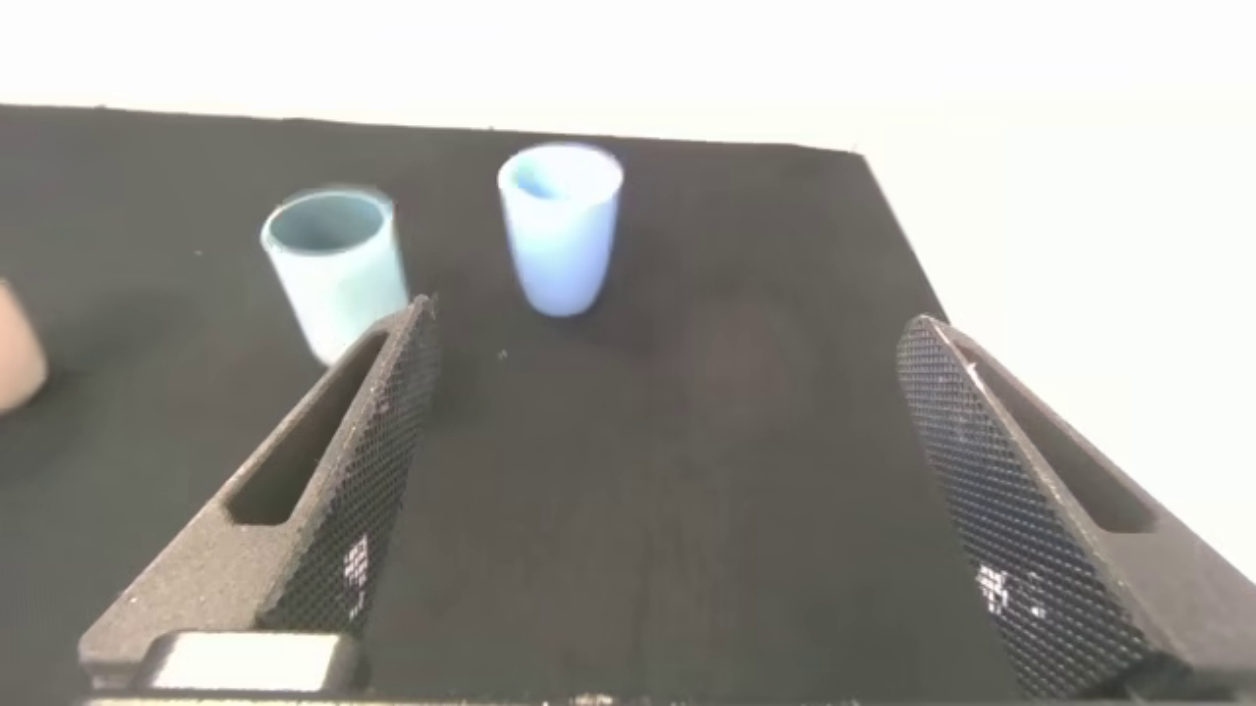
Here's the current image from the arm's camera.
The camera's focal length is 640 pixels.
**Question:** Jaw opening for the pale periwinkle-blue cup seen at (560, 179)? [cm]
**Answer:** 7.2 centimetres

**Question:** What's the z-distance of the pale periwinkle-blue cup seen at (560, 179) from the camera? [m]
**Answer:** 0.458 metres

